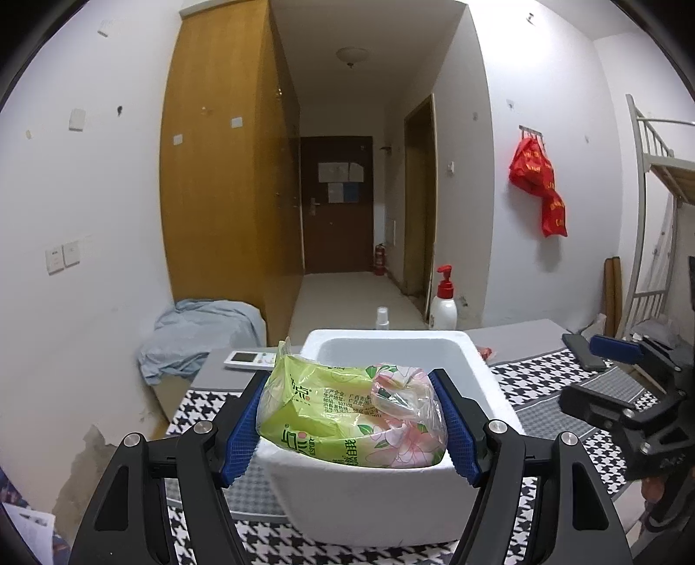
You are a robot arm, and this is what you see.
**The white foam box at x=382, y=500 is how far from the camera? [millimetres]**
139

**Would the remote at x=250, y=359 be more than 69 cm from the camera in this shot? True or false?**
False

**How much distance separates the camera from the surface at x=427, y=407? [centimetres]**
9.1

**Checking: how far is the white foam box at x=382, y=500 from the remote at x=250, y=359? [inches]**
16.7

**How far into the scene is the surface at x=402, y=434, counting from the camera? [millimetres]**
83

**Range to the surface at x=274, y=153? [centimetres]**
166.7

